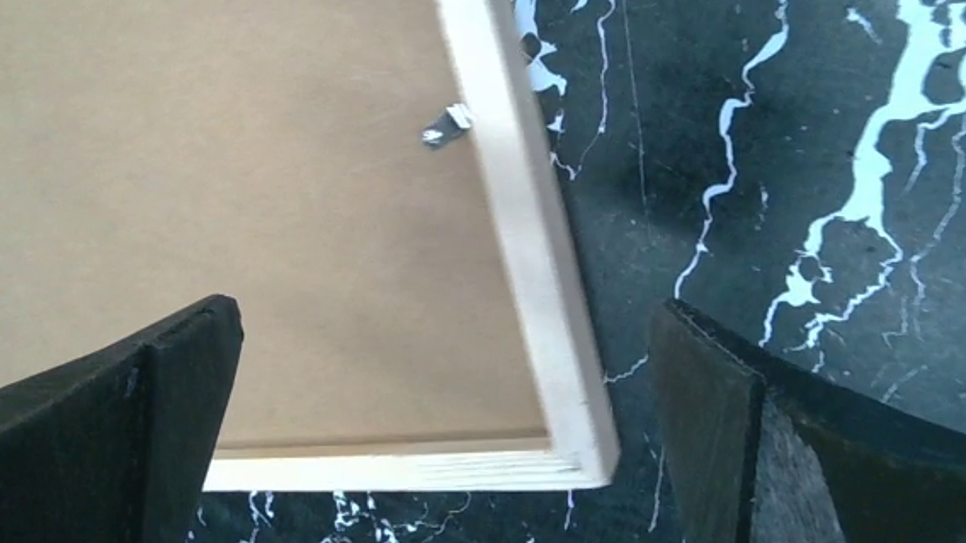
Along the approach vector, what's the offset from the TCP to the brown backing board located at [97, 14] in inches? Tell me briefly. 5.7 inches or so.
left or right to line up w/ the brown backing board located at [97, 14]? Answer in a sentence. The answer is left.
